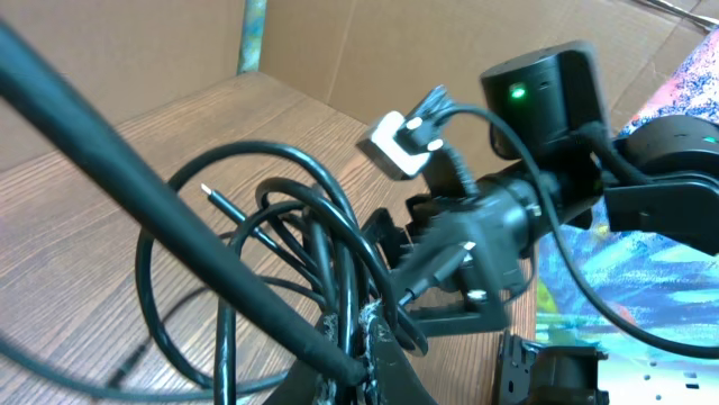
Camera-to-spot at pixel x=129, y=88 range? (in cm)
About 63.7 cm
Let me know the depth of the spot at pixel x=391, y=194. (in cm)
About 73.9 cm
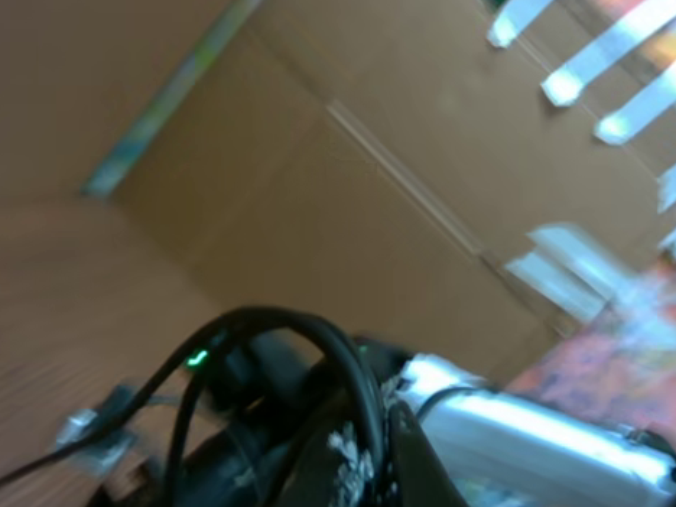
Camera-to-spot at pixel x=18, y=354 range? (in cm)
About 58.7 cm
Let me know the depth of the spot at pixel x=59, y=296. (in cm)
About 69.8 cm
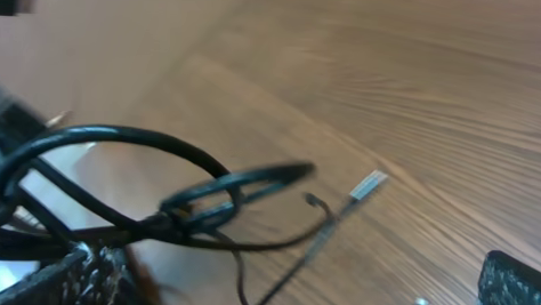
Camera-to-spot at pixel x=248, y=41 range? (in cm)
About 88.8 cm
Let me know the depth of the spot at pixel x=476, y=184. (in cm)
About 39.9 cm
